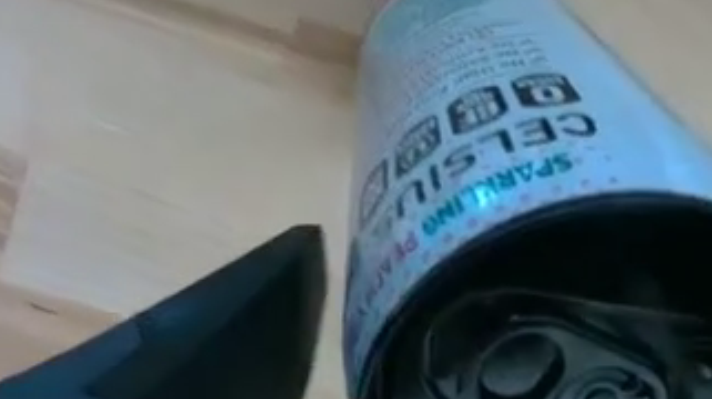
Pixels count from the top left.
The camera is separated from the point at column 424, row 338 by 8.6 cm.
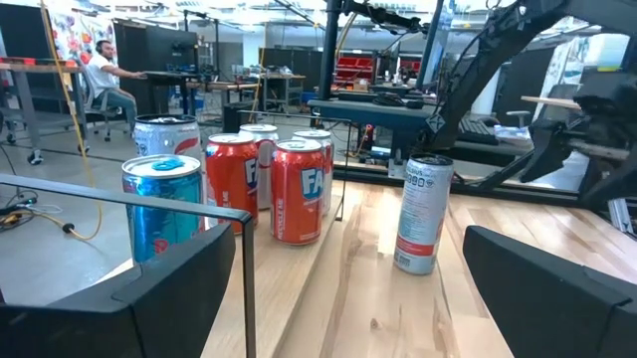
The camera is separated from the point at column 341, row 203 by 57.8 cm.
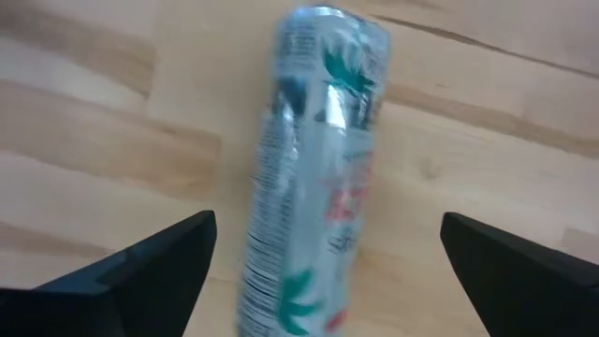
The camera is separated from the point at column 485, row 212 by 18.4 cm.
